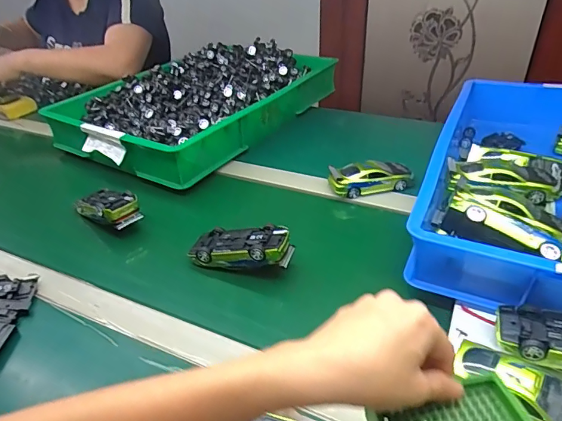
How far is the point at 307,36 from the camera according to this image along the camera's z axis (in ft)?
5.41

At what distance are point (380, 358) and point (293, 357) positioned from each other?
0.162 feet

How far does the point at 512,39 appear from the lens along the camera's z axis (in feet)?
4.98

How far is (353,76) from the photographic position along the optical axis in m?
1.74

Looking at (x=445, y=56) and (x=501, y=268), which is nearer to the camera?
(x=501, y=268)

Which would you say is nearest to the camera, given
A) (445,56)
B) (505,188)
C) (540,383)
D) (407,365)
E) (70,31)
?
(407,365)

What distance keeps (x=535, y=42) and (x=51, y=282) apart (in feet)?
5.32

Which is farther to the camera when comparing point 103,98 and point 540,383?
point 103,98

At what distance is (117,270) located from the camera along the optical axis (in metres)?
0.64

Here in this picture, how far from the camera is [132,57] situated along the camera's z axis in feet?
3.23

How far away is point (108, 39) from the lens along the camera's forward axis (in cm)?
102.2

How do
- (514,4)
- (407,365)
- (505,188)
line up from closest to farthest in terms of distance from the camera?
(407,365)
(505,188)
(514,4)

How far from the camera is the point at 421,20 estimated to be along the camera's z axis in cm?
156.7

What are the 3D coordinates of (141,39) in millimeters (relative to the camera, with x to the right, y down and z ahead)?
(-323, -395, 1005)

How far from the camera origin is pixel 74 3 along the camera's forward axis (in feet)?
3.65

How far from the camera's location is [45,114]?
0.79 metres

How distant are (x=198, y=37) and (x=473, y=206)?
1.12m

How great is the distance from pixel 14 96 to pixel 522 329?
1.11 metres

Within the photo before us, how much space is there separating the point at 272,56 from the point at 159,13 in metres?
0.45

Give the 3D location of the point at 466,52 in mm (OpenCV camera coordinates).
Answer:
(659, -566, 1591)

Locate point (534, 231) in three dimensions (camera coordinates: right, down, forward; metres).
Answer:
(0.261, 0.021, 0.461)

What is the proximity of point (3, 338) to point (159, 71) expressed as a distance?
65.3 cm
